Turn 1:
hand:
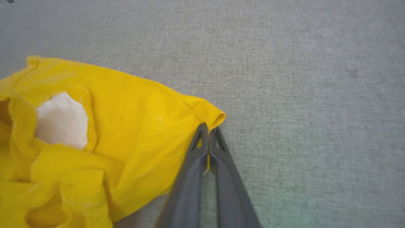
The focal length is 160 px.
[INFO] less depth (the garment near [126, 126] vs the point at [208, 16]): garment near [126, 126]
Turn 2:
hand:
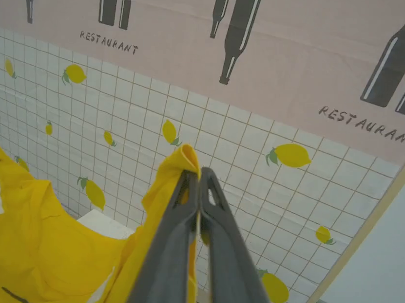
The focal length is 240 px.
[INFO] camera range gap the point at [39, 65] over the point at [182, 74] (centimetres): 13
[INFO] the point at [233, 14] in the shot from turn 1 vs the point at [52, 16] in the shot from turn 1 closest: point at [233, 14] in the shot from turn 1
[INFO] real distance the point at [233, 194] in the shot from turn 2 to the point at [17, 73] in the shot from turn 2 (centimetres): 75
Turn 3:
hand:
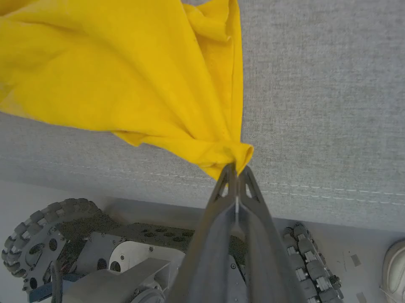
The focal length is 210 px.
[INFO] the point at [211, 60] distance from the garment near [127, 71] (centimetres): 6
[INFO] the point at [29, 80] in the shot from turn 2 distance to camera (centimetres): 70
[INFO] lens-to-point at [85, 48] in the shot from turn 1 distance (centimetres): 16
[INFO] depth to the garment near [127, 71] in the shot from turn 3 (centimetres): 14
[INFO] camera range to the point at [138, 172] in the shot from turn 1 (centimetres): 9
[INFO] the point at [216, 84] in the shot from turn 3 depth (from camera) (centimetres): 12
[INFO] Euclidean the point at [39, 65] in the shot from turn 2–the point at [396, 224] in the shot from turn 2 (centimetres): 107
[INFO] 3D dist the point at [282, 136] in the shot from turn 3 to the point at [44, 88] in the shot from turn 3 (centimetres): 17
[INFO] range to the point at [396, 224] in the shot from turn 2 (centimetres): 64
